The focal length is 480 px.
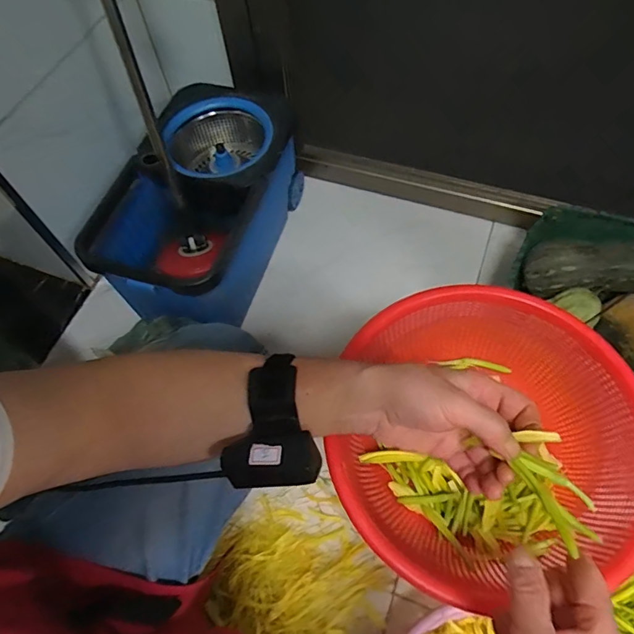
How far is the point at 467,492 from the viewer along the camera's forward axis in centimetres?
46.7

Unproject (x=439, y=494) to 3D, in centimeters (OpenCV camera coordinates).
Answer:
(12.1, 17.5, 47.3)

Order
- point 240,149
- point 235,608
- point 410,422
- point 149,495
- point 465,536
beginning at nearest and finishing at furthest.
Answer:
point 410,422, point 149,495, point 465,536, point 235,608, point 240,149

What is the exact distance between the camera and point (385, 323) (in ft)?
1.587

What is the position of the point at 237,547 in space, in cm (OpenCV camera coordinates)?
(-12.5, 36.2, 75.0)

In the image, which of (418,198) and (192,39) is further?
(418,198)

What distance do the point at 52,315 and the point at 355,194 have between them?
709 millimetres

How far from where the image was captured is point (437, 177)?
3.486 feet

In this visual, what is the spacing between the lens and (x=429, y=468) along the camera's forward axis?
1.581ft

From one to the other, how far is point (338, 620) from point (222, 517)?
38.1cm

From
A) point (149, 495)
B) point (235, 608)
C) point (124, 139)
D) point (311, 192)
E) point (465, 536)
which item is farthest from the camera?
point (311, 192)

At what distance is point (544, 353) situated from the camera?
21.76 inches

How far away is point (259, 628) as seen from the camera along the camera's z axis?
69.7 centimetres

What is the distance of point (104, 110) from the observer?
0.794 metres

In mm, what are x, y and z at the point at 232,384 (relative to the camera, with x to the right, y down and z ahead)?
(-63, 50, 356)

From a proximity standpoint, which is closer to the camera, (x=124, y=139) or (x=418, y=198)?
(x=124, y=139)

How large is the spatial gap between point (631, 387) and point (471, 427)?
0.707ft

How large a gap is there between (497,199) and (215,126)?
2.011 feet

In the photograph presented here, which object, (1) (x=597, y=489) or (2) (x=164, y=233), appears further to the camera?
(2) (x=164, y=233)

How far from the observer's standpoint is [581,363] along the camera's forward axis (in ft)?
1.739

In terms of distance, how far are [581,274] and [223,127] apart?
734 mm

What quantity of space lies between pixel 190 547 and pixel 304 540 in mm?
370

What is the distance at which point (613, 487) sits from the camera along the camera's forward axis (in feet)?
1.557
